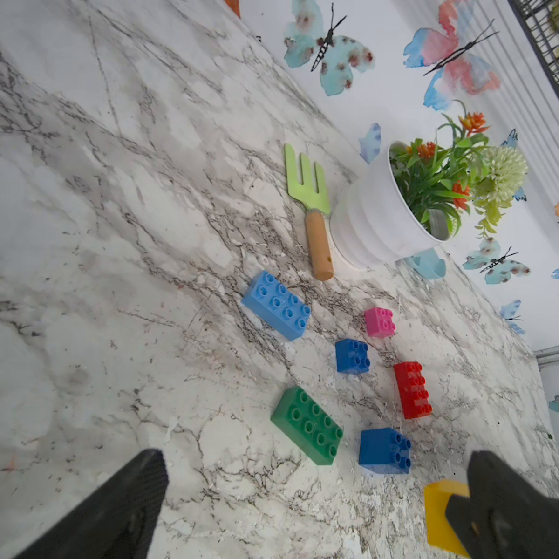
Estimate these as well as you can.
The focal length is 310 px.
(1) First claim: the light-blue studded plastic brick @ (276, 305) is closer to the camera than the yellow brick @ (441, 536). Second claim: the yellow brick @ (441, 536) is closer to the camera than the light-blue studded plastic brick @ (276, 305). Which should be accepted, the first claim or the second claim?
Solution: the second claim
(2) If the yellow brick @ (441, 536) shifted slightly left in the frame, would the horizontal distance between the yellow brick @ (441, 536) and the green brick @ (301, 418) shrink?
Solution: yes
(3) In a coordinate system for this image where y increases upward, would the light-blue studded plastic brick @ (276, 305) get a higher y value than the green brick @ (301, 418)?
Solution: yes
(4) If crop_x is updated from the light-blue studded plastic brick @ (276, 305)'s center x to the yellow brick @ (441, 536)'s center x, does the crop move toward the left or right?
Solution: right
